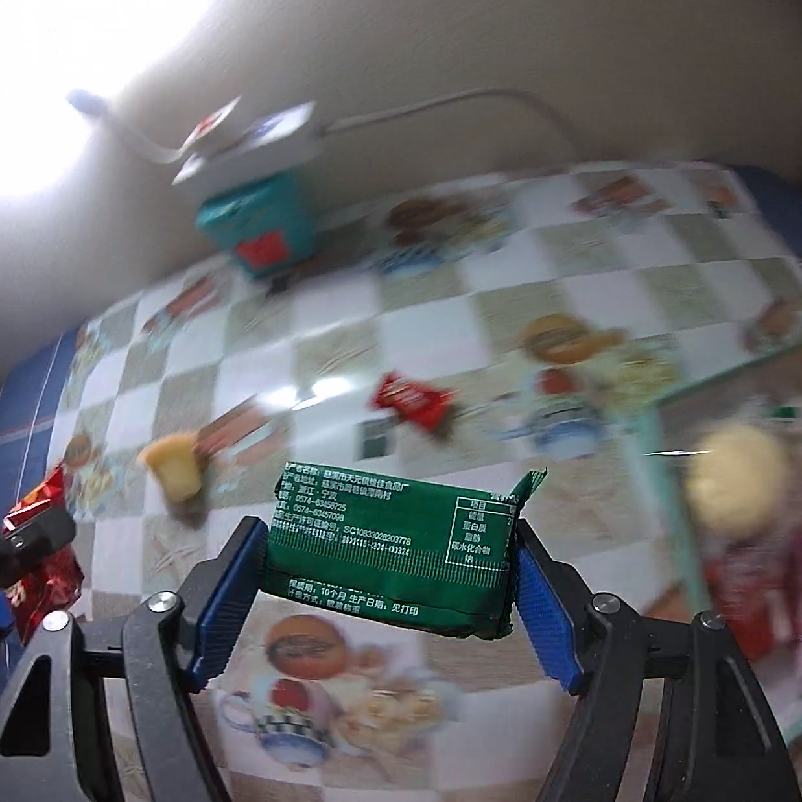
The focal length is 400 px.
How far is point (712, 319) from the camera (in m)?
0.208
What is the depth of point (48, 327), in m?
0.407
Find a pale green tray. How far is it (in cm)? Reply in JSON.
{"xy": [665, 425], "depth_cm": 16.4}
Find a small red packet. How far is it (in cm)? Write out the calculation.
Location: (412, 402)
Edges: (379, 386), (447, 414)
Size in pixels = √((447 − 379)² + (414 − 386)²) = 74 px
Physical size ≈ 4.3 cm
Distance from the camera = focal length × physical size / size in pixels = 400 × 4.3 / 74 = 23.2 cm
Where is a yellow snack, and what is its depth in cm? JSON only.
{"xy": [176, 472], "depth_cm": 23.5}
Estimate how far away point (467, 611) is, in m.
0.093
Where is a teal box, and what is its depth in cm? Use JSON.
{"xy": [260, 221], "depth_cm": 27.3}
